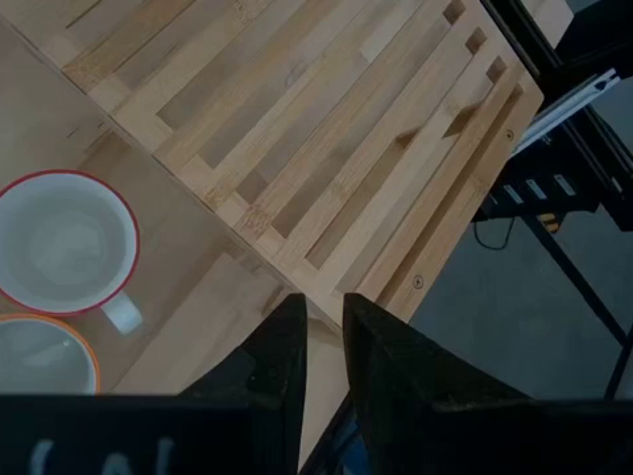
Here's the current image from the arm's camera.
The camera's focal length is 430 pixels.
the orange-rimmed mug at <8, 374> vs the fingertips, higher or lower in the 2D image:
Lower.
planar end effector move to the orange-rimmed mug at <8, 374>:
Left by 217 mm; down by 141 mm.
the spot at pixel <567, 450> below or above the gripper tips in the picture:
Below.
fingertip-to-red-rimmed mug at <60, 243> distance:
283 mm.
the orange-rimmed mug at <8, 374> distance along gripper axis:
160 mm.
